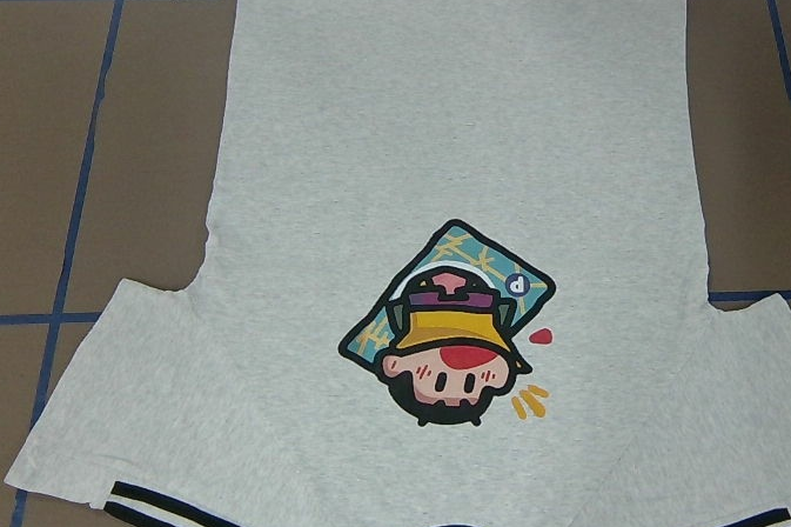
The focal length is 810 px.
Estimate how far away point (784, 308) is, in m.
0.843
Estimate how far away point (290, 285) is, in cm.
82.3
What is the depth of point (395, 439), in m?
0.774
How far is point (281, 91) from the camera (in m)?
0.929
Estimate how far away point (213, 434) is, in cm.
76.1
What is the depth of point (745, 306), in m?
0.848
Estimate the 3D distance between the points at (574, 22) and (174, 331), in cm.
56.5
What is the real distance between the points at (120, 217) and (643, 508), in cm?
60.8
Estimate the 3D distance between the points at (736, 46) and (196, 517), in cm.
77.3
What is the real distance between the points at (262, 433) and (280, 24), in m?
0.475
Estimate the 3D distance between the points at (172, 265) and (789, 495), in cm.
65.2
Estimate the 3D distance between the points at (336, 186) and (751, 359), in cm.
47.1
